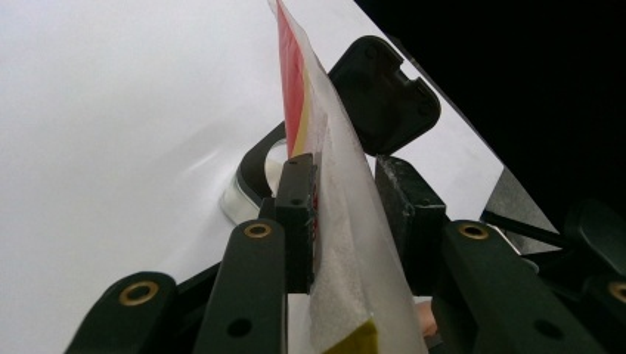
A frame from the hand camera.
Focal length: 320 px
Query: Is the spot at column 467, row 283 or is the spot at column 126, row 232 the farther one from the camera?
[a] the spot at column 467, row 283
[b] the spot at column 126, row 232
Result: [b] the spot at column 126, row 232
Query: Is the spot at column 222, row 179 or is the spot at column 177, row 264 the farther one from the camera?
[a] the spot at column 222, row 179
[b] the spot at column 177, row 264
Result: [a] the spot at column 222, row 179
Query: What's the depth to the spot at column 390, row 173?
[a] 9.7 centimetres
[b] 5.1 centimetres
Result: [a] 9.7 centimetres
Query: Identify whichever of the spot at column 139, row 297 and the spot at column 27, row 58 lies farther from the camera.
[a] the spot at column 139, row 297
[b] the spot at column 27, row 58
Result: [b] the spot at column 27, row 58
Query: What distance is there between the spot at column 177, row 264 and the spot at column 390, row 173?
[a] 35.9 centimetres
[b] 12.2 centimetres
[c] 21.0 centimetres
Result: [c] 21.0 centimetres
